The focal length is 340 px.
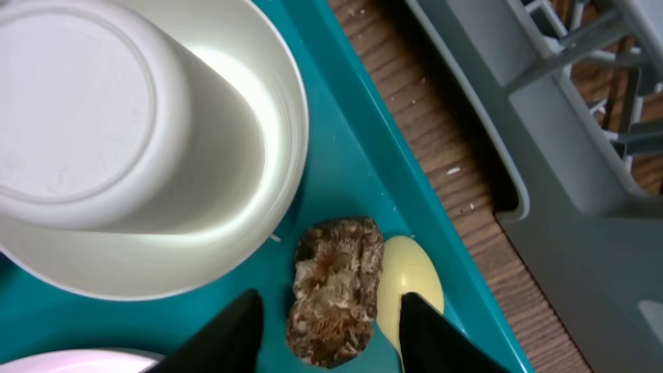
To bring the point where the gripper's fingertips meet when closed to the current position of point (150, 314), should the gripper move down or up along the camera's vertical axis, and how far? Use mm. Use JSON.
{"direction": "down", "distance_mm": 27}

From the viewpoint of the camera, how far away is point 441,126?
0.171 m

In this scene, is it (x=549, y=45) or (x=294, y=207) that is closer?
(x=549, y=45)

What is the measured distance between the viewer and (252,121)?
14.2 cm

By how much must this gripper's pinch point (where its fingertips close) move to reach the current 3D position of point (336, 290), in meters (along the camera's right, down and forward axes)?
(0.003, 0.010, 0.048)

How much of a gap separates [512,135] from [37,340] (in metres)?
0.229

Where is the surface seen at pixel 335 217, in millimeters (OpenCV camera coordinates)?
(1, 14, 163)

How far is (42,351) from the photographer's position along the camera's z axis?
157mm

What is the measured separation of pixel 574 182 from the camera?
114mm

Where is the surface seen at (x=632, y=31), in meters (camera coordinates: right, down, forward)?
(0.065, -0.034, 0.072)

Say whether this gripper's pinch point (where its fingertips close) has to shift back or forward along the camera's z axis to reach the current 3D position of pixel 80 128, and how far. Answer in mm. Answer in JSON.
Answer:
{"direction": "back", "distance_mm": 19}

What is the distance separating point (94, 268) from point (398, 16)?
0.175 meters

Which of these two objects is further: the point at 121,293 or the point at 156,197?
the point at 121,293

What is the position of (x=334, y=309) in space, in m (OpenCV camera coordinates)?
(0.001, 0.053, 0.146)

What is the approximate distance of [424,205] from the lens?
0.509 ft

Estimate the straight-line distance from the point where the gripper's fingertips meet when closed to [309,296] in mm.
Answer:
57

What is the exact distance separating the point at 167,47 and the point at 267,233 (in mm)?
63

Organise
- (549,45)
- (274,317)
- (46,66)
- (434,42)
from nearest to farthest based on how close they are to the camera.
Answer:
(46,66)
(549,45)
(434,42)
(274,317)

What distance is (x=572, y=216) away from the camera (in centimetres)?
12.1

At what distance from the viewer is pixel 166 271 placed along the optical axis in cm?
12.7

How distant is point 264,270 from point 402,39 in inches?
5.31

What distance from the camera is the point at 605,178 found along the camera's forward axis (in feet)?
0.349

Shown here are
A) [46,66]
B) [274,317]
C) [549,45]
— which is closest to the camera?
[46,66]

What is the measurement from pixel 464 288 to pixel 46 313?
0.198m

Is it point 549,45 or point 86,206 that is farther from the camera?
point 549,45

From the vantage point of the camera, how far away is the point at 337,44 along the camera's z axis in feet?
0.499

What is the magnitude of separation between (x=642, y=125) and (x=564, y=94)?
0.078 m
